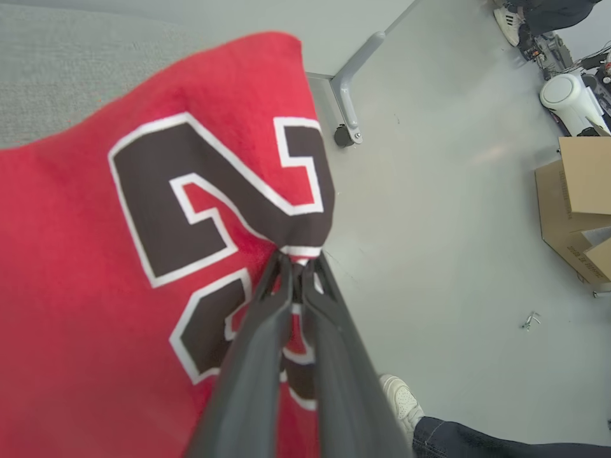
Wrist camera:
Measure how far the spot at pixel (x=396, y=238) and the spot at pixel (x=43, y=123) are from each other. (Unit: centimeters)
79.1 cm
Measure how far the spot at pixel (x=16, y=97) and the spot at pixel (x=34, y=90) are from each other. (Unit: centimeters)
1.2 cm
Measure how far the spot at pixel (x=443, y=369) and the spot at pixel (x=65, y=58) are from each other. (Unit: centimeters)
96.3 cm
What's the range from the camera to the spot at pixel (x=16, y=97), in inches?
7.3 in
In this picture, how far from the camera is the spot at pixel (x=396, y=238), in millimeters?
858 mm
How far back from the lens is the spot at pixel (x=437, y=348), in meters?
0.848 m
